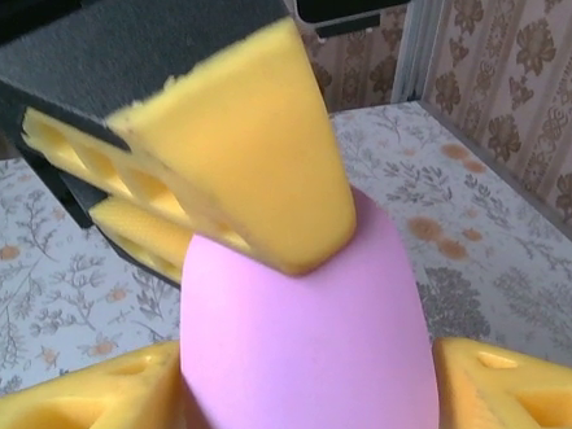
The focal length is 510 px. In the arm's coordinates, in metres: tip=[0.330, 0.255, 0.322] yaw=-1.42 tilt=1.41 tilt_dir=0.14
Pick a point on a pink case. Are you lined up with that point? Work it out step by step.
Pink case: at (308, 371)
Going straight down, the gripper lands at: (313, 363)
Offset right in the picture ~ -0.002 m
Offset up in the picture ~ -0.011 m
Picture right, in the arm's axes = (cos(yaw), sin(yaw)) = (cos(-1.42), sin(-1.42)) = (0.150, -0.989)
Picture up, in the arm's axes = (-sin(yaw), cos(yaw)) = (0.989, 0.150)
Move = offset right * picture right + offset up * picture up = -0.002 * (0.150, -0.989) + (-0.011) * (0.989, 0.150) = (-0.011, 0.000) m
New position = tip + move = (0.330, 0.255) + (-0.011, 0.000) = (0.319, 0.255) m
Length of the move = sqrt((-0.011)**2 + 0.000**2) = 0.011 m
Lined up (within 0.02 m)? 0.011 < 0.02, so yes
